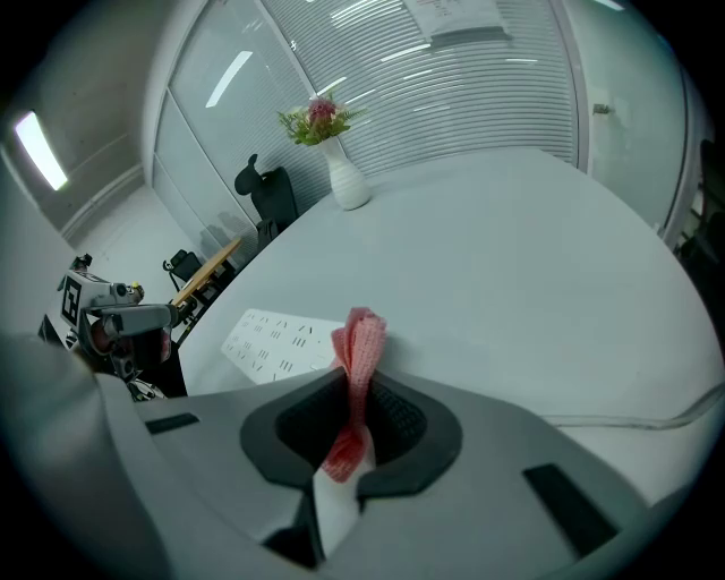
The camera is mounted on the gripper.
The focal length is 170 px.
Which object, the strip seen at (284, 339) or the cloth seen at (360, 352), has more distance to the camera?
The strip, I'd say.
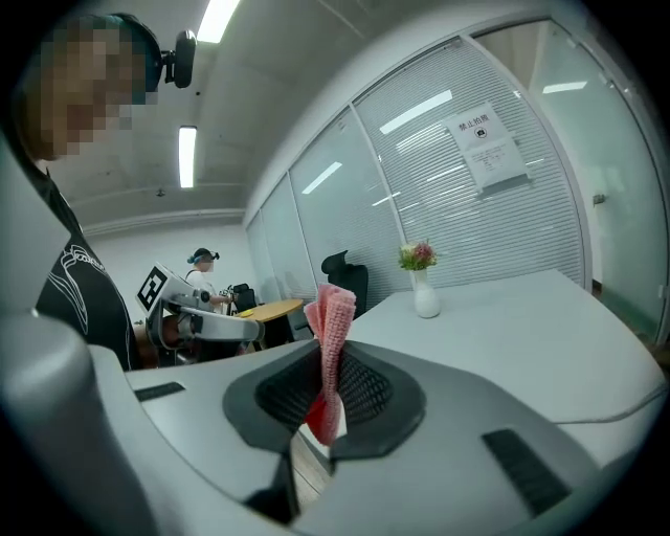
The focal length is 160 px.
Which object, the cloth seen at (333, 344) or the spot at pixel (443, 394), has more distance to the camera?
The cloth seen at (333, 344), I'd say.
